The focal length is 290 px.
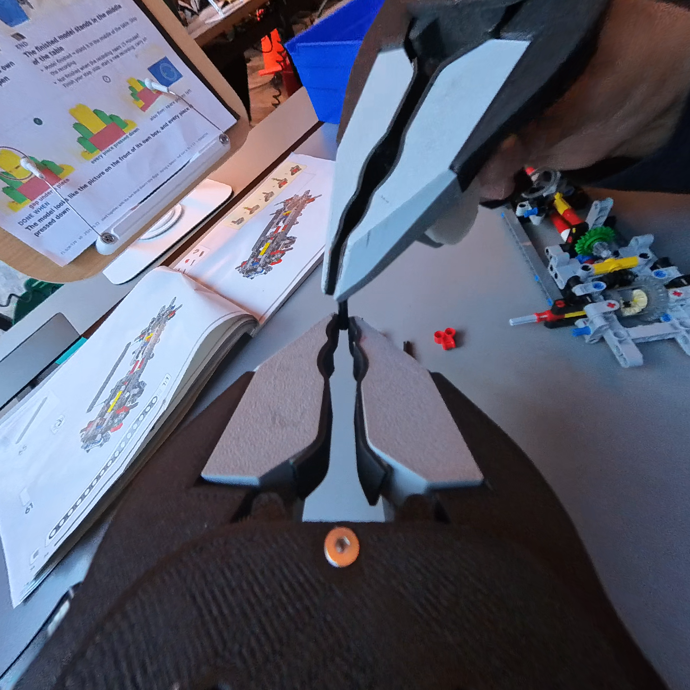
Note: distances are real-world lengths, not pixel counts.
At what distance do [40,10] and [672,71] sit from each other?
0.518 m

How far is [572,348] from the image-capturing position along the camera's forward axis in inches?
7.64

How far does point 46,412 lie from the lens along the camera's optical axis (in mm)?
300

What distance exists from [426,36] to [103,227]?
1.172 feet

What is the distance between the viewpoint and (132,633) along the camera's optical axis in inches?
1.61

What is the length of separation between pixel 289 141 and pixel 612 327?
0.526 m

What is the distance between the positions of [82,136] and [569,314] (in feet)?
1.590

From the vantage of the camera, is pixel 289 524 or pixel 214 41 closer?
pixel 289 524

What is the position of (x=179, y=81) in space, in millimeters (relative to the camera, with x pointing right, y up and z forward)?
(-203, 324, 356)

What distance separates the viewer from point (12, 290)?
1.802 meters

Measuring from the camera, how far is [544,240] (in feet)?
0.801

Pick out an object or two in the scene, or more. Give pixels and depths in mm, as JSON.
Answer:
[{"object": "small black pin", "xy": [342, 312], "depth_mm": 136}, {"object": "grey table", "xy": [523, 429], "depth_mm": 178}, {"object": "red connector", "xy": [446, 337], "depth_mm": 218}]

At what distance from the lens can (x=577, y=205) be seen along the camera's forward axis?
0.245 meters

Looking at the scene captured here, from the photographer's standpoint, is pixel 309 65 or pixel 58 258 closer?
pixel 58 258

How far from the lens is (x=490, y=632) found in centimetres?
4.1

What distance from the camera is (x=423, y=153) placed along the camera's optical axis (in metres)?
0.103

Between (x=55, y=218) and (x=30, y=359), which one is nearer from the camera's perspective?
(x=55, y=218)

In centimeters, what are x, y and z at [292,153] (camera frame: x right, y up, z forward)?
(-8.1, 29.5, 44.6)
